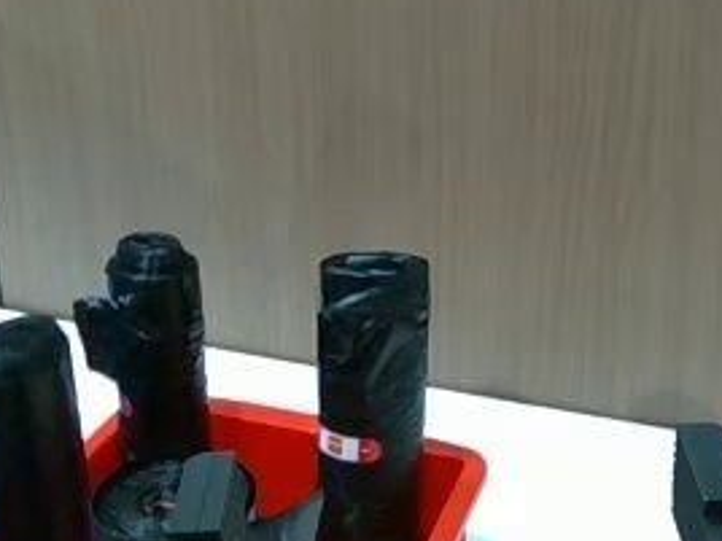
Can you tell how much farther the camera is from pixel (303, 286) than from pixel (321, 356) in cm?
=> 23.9 centimetres
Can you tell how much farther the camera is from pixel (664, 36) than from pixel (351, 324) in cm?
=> 10.7 centimetres
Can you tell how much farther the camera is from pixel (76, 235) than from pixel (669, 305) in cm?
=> 13.7 centimetres
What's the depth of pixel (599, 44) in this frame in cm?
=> 54.8 centimetres
